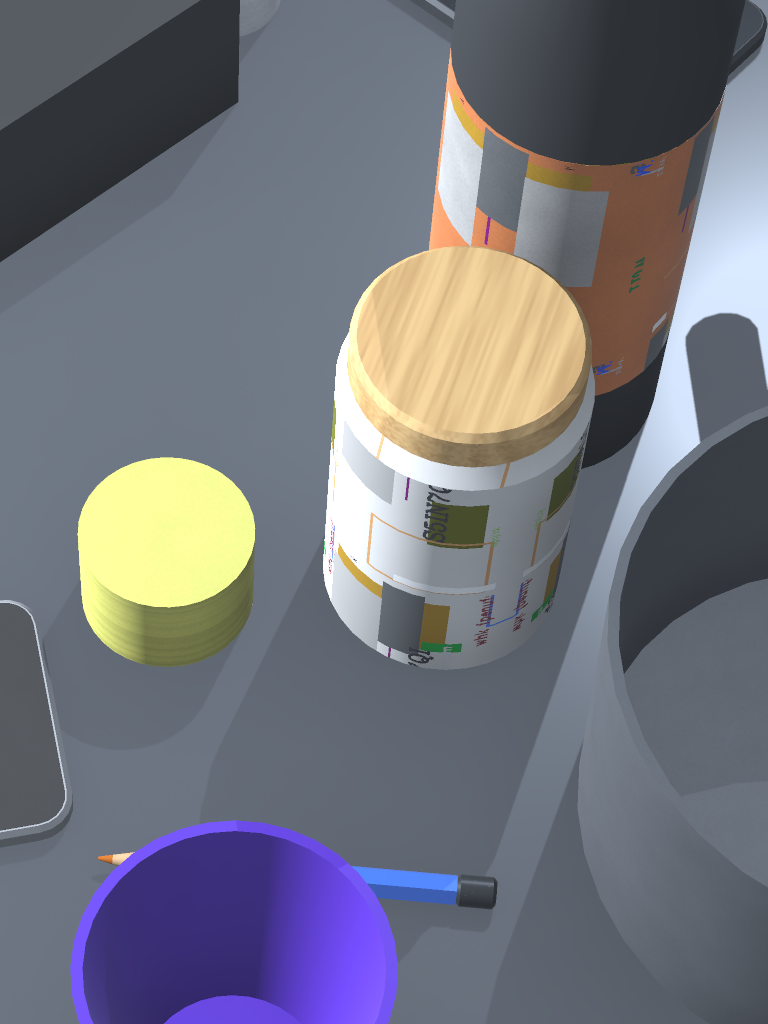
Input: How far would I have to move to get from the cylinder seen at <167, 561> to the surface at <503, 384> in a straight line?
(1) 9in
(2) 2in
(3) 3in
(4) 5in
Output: 4
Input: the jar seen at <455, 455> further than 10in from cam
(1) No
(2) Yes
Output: 2
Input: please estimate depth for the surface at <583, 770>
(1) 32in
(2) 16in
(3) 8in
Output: 1
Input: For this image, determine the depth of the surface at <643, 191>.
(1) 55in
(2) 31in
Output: 2
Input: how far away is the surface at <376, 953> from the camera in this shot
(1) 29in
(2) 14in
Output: 1
